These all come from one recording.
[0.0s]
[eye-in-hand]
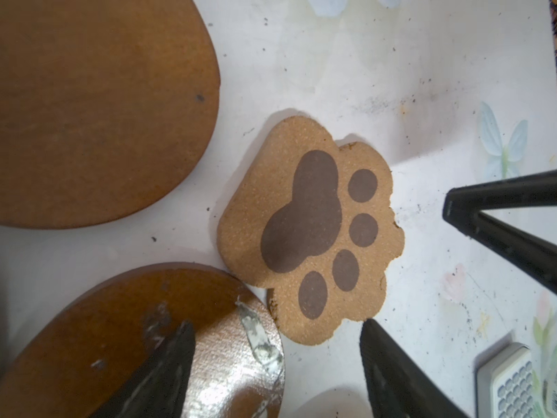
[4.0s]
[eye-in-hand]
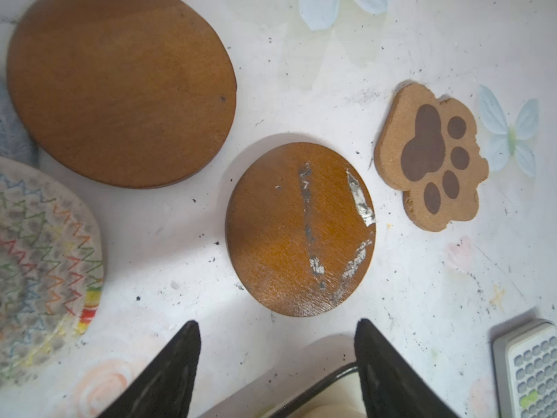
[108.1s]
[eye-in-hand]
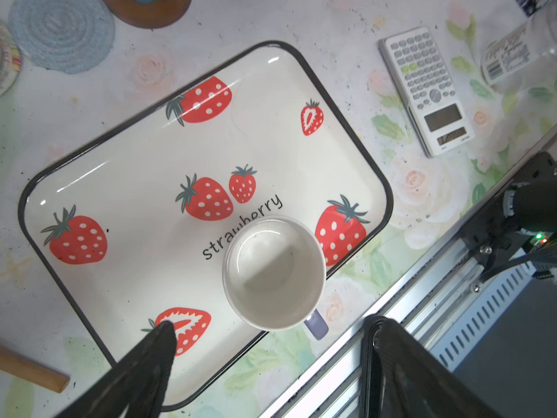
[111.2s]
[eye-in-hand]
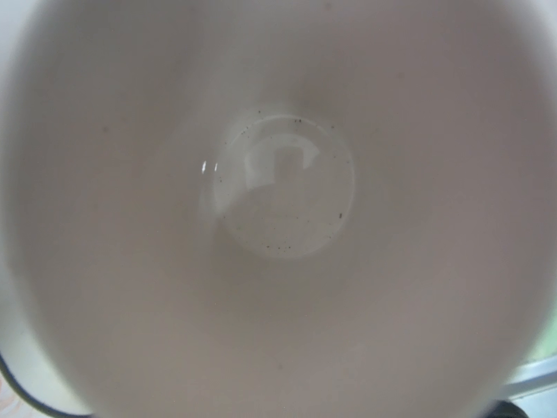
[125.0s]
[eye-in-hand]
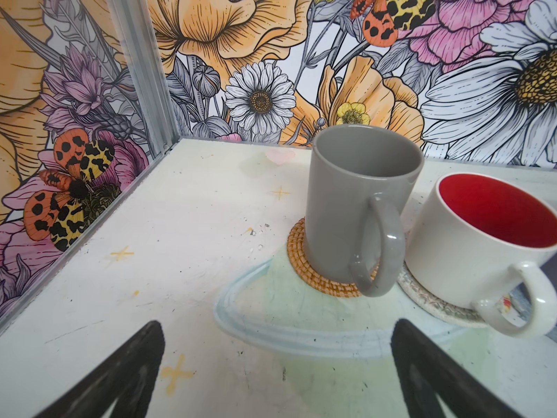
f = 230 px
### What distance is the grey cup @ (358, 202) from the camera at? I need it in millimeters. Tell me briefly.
Roughly 157 millimeters.

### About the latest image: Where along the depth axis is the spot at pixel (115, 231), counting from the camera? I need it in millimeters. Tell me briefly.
Roughly 271 millimeters.

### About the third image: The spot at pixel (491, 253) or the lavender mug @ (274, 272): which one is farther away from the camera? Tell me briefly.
The farther one is the spot at pixel (491, 253).

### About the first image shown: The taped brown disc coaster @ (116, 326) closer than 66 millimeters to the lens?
No

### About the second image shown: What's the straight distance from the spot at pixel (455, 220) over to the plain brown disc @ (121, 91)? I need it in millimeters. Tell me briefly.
It's about 268 millimeters.

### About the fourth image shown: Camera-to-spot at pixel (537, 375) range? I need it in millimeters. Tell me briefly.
Approximately 137 millimeters.

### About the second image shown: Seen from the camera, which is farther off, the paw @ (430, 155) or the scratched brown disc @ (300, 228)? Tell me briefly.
I think the paw.

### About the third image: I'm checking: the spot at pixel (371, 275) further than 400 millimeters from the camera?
No

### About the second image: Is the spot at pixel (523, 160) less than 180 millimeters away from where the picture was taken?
No

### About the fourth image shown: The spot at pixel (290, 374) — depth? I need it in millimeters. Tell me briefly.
Close to 66 millimeters.

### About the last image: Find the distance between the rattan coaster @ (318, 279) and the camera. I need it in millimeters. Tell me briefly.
226 millimeters from the camera.

